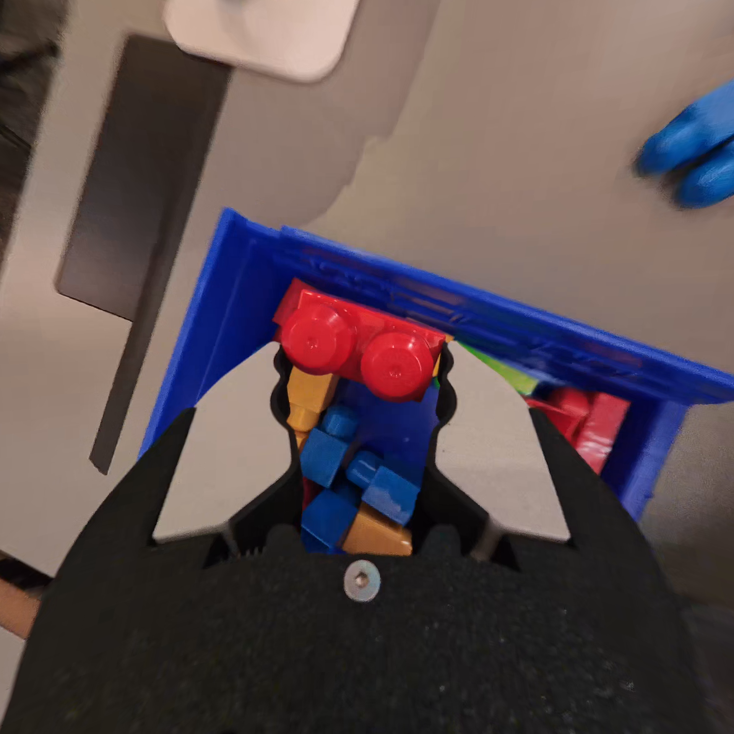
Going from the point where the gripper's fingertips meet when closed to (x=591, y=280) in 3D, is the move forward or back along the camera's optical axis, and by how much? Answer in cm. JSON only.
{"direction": "forward", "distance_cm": 9.5}

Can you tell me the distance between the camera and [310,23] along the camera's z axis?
259 millimetres

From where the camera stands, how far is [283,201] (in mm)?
271

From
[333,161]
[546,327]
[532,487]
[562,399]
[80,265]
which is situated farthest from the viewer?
[80,265]

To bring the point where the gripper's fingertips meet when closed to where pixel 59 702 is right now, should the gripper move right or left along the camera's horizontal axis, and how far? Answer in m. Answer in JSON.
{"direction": "left", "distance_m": 0.039}

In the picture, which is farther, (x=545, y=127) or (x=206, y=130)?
(x=206, y=130)

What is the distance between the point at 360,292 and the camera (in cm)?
21.8

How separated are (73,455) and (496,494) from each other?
1.326 ft

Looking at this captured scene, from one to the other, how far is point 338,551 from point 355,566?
207 mm

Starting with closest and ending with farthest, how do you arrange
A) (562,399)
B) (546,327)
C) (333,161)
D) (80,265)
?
(546,327)
(562,399)
(333,161)
(80,265)

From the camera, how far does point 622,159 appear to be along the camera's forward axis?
233mm

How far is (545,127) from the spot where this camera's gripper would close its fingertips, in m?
0.246

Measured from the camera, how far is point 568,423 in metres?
0.203

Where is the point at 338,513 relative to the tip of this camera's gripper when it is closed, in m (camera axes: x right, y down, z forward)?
(-0.020, 0.117, 0.082)

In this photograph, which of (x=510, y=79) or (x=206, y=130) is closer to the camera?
(x=510, y=79)

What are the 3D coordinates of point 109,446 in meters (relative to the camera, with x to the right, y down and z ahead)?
(-0.251, 0.078, 0.300)

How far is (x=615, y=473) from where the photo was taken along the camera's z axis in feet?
0.667

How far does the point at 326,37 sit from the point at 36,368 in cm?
41.1

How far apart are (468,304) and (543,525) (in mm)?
123

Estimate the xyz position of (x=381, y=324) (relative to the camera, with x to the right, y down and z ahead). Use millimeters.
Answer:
(6, -17, 126)

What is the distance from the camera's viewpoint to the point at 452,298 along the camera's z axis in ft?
0.536

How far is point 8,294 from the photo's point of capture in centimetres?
31.3

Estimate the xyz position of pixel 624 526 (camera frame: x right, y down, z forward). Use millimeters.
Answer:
(50, 31, 60)

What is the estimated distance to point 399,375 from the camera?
11.2 cm

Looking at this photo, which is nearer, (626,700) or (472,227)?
(626,700)

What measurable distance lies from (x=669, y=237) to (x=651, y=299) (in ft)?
0.154

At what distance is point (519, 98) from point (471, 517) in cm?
31.6
